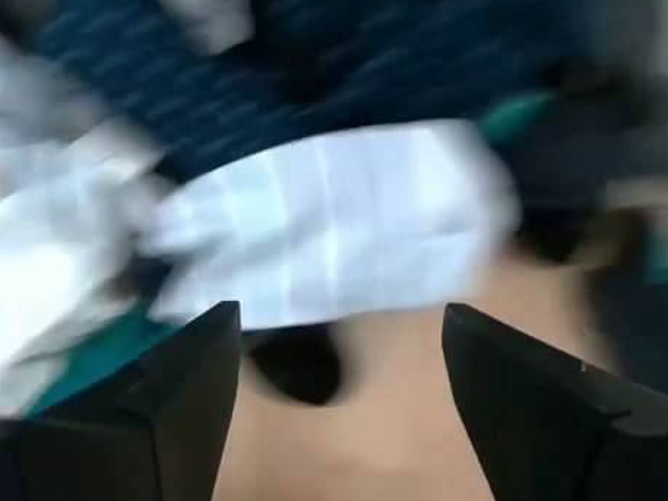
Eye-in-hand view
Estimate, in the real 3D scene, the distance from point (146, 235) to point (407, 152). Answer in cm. 11.8
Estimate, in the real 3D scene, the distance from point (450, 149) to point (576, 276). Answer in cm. 13.7
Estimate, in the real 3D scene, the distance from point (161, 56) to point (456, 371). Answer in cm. 17.1
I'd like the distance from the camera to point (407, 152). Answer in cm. 19.6
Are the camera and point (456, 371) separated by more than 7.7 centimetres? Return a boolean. True
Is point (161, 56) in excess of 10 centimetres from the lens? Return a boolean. True
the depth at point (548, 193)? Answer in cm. 23.6
